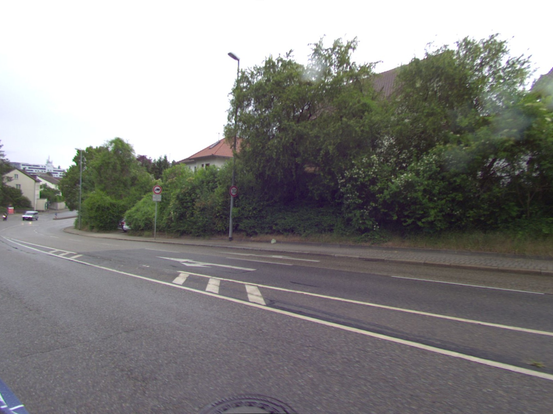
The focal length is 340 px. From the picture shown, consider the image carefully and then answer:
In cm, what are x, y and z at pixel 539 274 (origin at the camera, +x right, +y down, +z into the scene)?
(698, 175, 950)

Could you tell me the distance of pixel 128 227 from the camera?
29.0 m

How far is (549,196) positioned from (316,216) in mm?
8718

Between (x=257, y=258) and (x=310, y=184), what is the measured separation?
5493 millimetres

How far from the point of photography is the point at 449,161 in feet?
42.5

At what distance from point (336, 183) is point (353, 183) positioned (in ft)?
3.54

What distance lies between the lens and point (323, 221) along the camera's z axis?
16843 mm

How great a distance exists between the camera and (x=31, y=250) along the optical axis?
1524cm

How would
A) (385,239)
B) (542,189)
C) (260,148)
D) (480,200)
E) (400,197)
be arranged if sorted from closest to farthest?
(542,189) < (480,200) < (400,197) < (385,239) < (260,148)

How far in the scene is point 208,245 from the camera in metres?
18.5

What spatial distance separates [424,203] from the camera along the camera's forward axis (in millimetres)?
12757

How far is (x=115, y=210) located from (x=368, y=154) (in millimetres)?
30486

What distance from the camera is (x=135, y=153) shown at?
4171 centimetres

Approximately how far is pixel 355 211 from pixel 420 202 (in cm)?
281

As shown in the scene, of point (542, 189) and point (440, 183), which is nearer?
point (542, 189)

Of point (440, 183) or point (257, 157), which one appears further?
point (257, 157)

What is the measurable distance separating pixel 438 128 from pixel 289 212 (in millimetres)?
8049

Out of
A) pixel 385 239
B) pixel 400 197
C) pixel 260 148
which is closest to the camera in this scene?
pixel 400 197

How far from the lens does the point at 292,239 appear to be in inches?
678

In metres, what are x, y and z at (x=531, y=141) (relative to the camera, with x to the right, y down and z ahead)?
(7.93, -1.98, 11.10)

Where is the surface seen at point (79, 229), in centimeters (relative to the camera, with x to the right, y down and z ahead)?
(-2559, 286, 4368)

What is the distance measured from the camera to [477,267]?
33.9ft

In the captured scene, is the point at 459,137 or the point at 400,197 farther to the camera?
the point at 400,197
